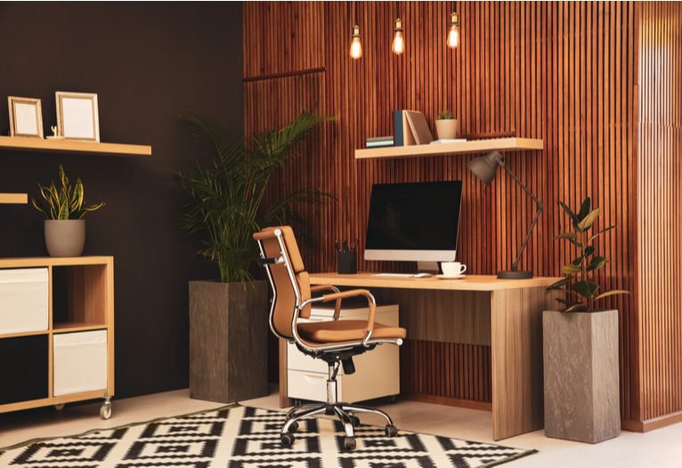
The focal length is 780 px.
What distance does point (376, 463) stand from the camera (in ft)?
12.3

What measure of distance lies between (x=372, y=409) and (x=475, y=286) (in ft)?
2.99

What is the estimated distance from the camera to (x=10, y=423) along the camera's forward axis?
4.82 meters

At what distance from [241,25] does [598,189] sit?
3340mm

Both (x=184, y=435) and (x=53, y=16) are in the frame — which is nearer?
(x=184, y=435)

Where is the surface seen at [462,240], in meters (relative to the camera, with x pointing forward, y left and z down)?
(5.25, -0.82, 0.05)

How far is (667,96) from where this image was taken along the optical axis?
15.4 ft

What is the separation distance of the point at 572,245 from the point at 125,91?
331 centimetres

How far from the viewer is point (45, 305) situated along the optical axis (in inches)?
184

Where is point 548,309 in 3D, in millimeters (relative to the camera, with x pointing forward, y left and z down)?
(4582, -1226, 444)

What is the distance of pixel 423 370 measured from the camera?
543 cm

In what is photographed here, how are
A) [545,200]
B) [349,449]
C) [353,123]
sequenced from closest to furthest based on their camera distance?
[349,449]
[545,200]
[353,123]

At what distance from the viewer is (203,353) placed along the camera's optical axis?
5.50 meters

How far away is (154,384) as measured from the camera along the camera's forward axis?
18.9ft

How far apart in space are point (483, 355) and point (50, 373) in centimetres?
272

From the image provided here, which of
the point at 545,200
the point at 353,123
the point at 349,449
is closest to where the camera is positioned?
the point at 349,449

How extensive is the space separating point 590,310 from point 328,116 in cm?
258

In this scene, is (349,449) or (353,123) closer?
(349,449)

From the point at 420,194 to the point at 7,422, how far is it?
9.83 feet

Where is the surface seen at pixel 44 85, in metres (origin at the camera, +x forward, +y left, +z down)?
(5.20, 1.98, -0.99)

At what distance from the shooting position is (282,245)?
13.3ft

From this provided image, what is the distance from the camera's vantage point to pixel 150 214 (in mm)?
5781

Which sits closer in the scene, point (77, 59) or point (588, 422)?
point (588, 422)
